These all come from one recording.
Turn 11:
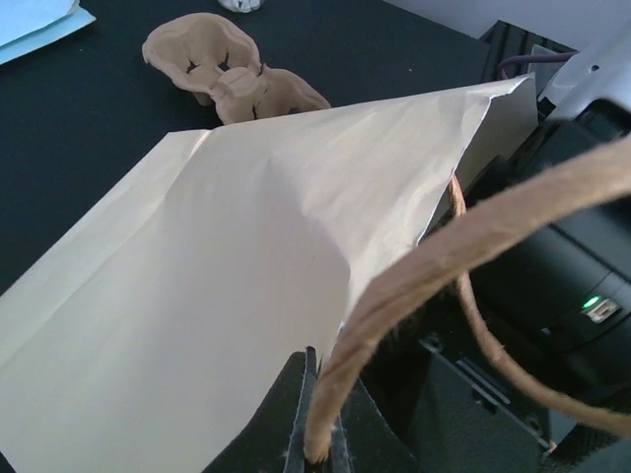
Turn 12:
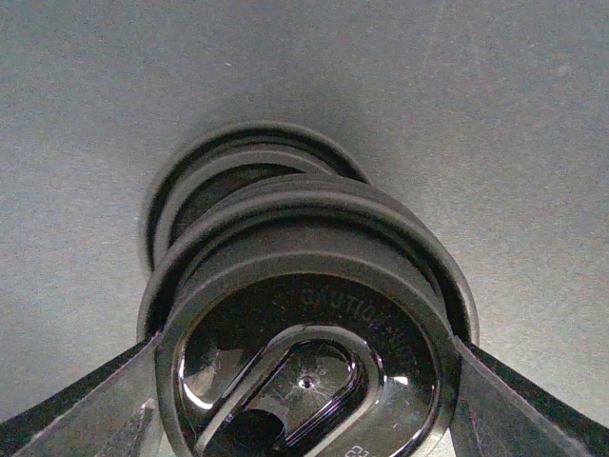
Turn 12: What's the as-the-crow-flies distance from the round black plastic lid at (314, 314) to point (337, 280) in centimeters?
approx 1.0 cm

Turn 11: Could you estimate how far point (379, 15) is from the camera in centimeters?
Maybe 53.6 cm.

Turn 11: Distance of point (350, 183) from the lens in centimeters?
13.0 cm or so.

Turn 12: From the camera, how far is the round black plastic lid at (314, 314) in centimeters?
Around 8.2 cm.

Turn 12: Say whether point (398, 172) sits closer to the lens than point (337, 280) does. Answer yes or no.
No.

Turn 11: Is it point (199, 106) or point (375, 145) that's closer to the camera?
Closer: point (375, 145)

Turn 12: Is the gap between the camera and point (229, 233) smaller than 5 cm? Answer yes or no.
No.

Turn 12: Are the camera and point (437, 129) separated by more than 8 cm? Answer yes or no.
Yes.

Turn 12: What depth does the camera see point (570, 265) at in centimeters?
Maybe 16.2 cm.

